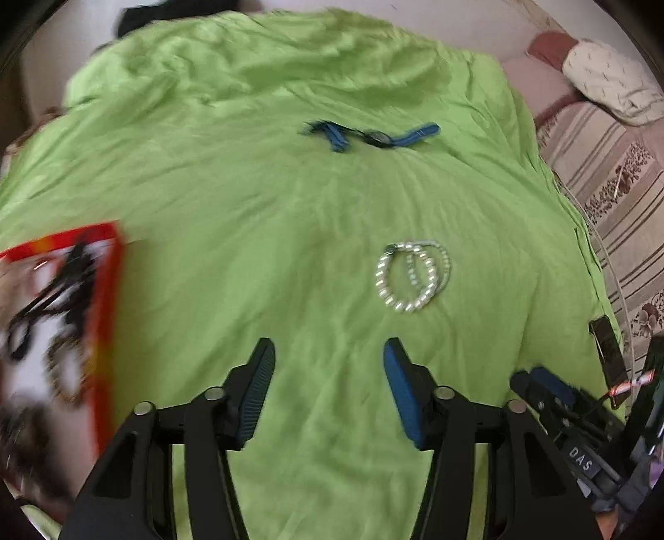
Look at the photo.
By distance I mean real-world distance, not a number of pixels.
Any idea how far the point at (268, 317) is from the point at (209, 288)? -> 0.052 metres
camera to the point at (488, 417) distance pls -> 0.062 metres
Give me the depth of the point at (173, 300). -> 0.171 metres
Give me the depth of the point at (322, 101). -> 0.349 metres
